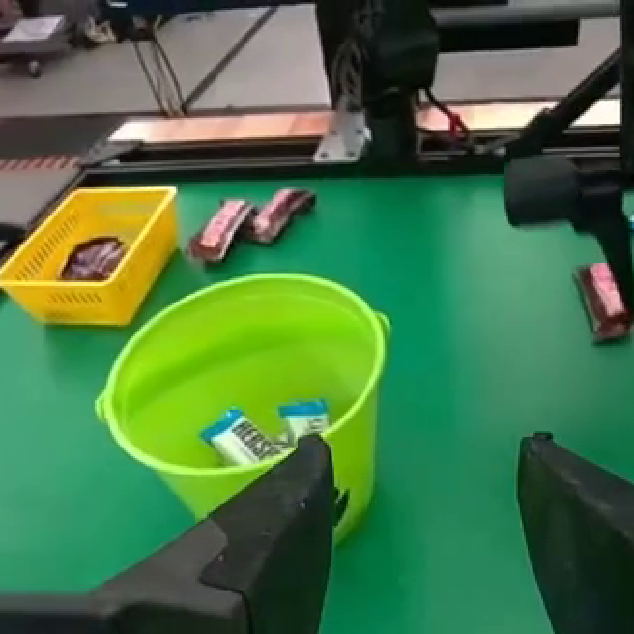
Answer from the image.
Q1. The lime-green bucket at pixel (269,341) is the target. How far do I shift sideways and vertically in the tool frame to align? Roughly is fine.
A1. It's 76 mm to the left and 75 mm down in the gripper's frame.

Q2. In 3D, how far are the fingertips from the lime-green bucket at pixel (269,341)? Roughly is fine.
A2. That's about 306 mm.

